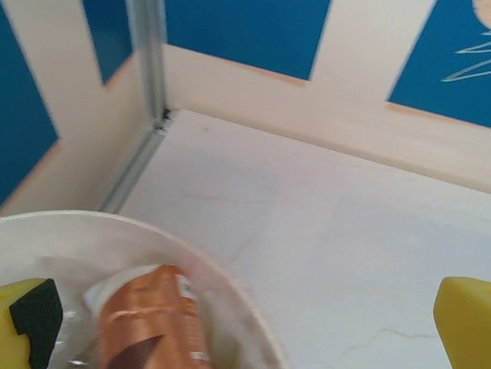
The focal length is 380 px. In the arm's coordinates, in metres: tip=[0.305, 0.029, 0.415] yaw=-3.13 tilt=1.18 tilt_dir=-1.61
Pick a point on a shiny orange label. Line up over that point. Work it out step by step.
Shiny orange label: at (149, 329)
Going straight down, the gripper lands: below the picture
Offset right in the picture ≈ -0.041 m
Offset up in the picture ≈ 0.029 m
Picture right, in the arm's axes = (cos(yaw), sin(yaw)) = (cos(-3.13), sin(-3.13)) = (-1.000, -0.012)
Picture up, in the arm's axes = (-sin(yaw), cos(yaw)) = (0.012, -1.000)
Move = offset right × picture right + offset up × picture up = -0.041 × (-1.000, -0.012) + 0.029 × (0.012, -1.000) = (0.041, -0.029) m
New position = tip + move = (0.305, 0.029) + (0.041, -0.029) = (0.346, 0.000) m
Distance to move = √(0.041² + (-0.029)²) = 0.050 m
Lined up before the move (within 0.02 m)? 0.050 ≥ 0.02, so no
